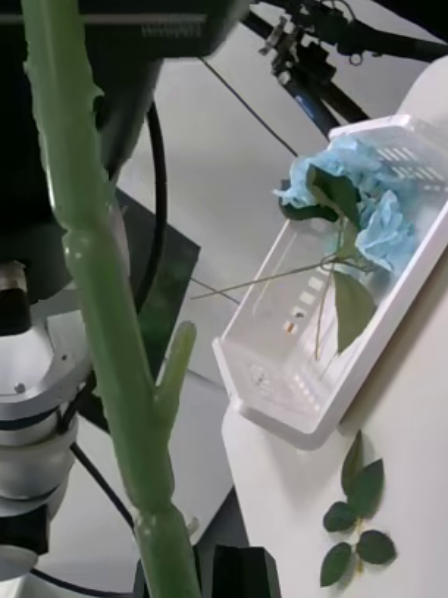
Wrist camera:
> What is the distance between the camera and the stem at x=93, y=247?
Approx. 68 millimetres
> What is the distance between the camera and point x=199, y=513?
Approx. 2853 millimetres
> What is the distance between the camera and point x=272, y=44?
Approx. 1164 millimetres
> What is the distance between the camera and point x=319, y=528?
Approx. 609 millimetres
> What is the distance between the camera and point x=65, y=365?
Approx. 301 millimetres
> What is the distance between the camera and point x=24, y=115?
Approx. 117 millimetres
